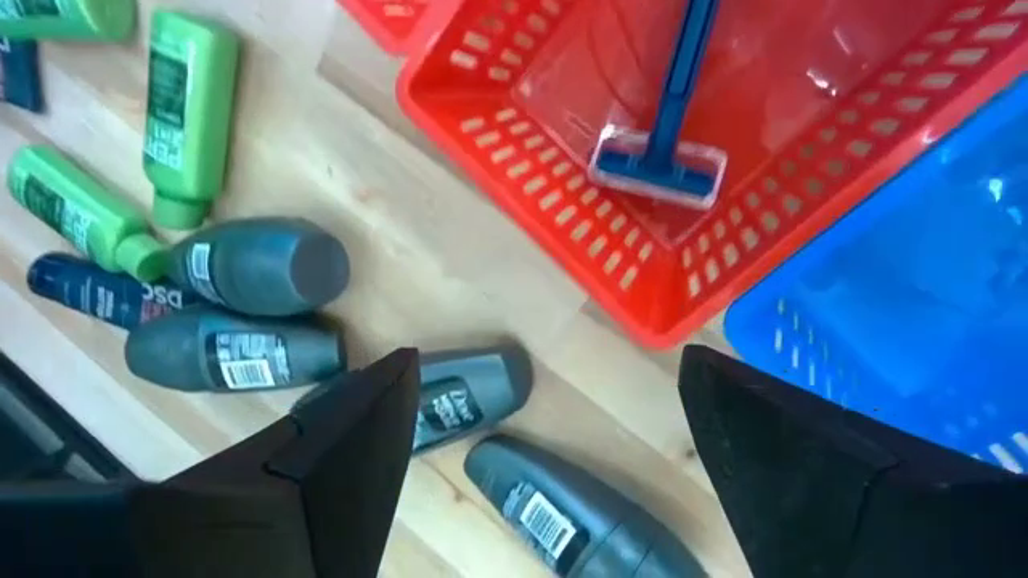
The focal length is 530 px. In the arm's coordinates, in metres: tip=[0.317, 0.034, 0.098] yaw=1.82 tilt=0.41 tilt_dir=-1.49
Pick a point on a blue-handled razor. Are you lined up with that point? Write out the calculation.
Blue-handled razor: pixel (667, 113)
Going straight down, the gripper lands at: (615, 310)
Offset right in the image ~ 0.005 m
Offset up in the image ~ 0.056 m
Image right, in the arm's axes = (cos(yaw), sin(yaw)) = (cos(1.82), sin(1.82)) = (-0.247, 0.969)
Image up, in the arm's axes = (-sin(yaw), cos(yaw)) = (-0.969, -0.247)
Move = offset right * image right + offset up * image up = 0.005 * (-0.247, 0.969) + 0.056 * (-0.969, -0.247) = (-0.055, -0.009) m
New position = tip + move = (0.317, 0.034) + (-0.055, -0.009) = (0.262, 0.025) m
Length of the move = sqrt((-0.055)**2 + (-0.009)**2) = 0.056 m
Lined up (within 0.02 m)? 0.056 >= 0.02, so no
